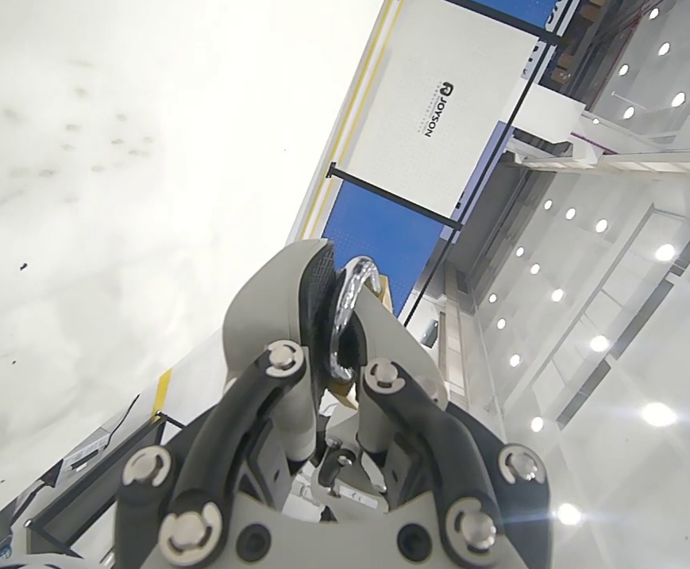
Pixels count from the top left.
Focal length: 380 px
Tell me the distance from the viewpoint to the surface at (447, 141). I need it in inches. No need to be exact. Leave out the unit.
112
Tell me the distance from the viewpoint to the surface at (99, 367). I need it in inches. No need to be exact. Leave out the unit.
12
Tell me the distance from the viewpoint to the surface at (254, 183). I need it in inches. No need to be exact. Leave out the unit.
16
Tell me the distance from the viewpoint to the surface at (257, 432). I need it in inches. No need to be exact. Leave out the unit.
3
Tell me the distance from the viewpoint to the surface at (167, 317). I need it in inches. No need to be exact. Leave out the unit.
15
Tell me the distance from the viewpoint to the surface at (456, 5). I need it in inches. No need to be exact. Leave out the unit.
100
